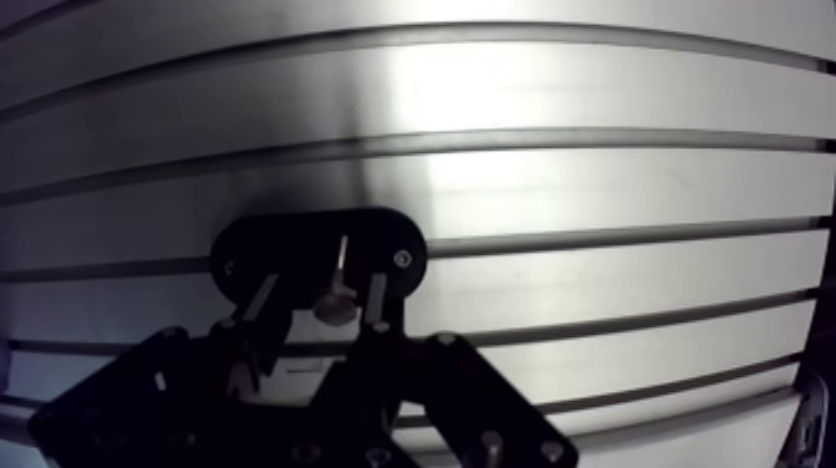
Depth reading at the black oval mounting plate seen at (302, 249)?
Close to 8.4 inches.

